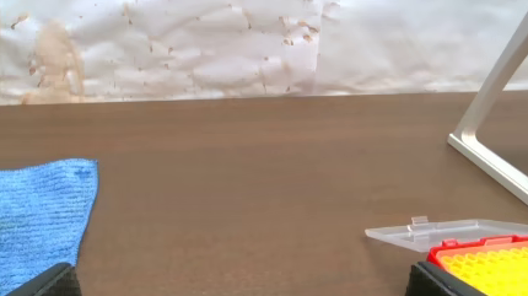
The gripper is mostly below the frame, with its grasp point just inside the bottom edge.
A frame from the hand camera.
[request] Are my finger tips less than 600 millimeters off from the lid? Return a boolean.
[reply] True
